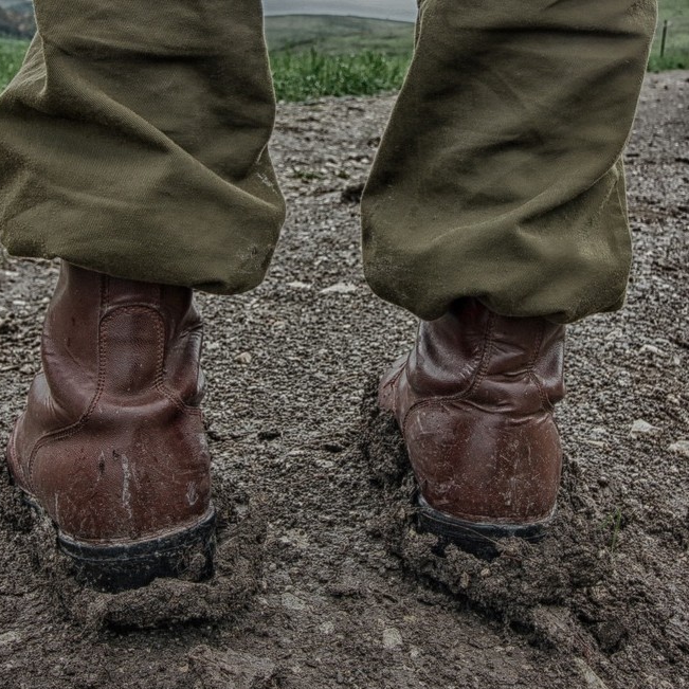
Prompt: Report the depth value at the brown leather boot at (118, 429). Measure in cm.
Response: 61.2

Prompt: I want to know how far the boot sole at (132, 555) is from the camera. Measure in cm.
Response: 61.9

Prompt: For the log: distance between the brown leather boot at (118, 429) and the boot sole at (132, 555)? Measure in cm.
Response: 5.9

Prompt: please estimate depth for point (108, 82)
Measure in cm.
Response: 58.1

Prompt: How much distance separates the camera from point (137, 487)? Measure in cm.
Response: 61.2

